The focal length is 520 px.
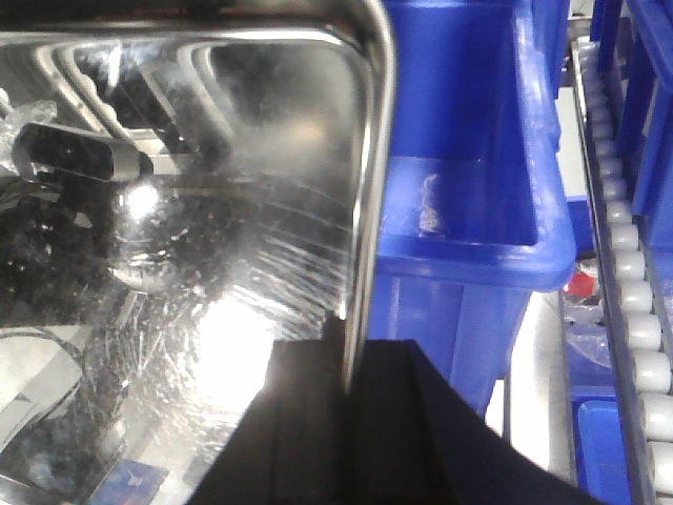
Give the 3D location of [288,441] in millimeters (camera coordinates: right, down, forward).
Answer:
(-8, 35, 88)

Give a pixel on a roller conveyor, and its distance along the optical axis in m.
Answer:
(631,264), 0.469 m

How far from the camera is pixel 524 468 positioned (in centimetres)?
7.3

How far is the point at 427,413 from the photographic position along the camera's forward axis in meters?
0.089

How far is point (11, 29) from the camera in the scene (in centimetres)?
21.3

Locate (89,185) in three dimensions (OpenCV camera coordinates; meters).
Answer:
(-0.100, -0.020, 0.214)

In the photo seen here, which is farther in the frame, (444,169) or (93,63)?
(444,169)

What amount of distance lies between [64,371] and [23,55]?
13.2 centimetres

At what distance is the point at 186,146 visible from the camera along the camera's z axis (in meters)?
0.198

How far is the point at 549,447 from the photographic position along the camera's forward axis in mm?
356

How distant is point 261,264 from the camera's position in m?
0.177

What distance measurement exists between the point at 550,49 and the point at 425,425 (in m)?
0.527

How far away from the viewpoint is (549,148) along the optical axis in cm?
30.7

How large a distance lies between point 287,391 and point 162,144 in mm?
136

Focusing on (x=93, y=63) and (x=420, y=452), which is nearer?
(x=420, y=452)

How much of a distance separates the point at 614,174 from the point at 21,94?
558mm

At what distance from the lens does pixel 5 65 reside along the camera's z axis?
213 mm

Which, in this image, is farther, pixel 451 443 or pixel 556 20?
pixel 556 20
